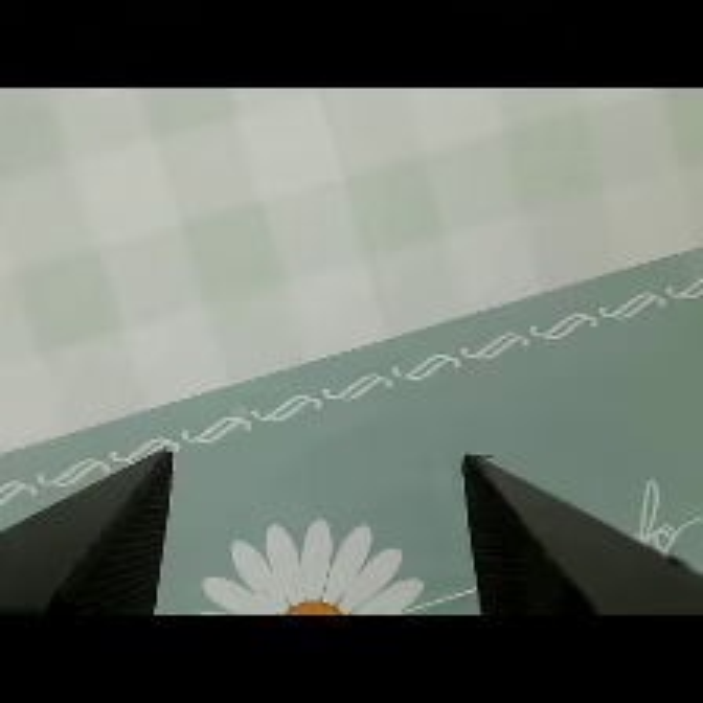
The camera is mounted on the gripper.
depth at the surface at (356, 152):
13.6 inches
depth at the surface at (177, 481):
13.9 inches
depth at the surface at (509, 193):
13.8 inches
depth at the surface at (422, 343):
14.0 inches
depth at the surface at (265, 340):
13.8 inches
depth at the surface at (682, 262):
14.2 inches
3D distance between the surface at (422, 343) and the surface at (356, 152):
3.7 inches
